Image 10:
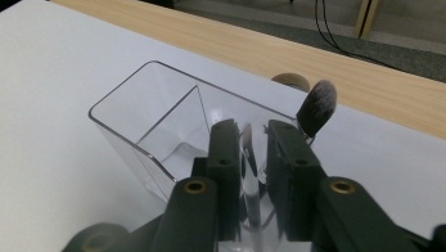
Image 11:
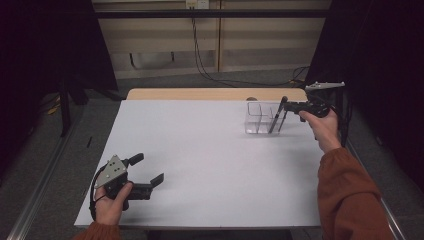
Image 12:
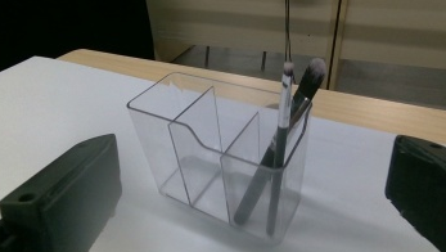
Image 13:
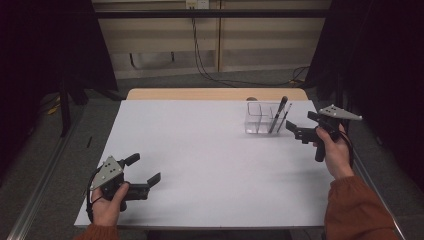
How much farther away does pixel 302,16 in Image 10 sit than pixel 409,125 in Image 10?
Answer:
50.2 in
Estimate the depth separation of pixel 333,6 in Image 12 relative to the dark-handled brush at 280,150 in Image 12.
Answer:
42.3 in
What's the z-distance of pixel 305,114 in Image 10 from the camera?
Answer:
5.2 in
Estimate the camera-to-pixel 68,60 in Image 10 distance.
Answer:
15.4 in
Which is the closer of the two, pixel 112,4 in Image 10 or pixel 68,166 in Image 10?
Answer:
pixel 68,166 in Image 10
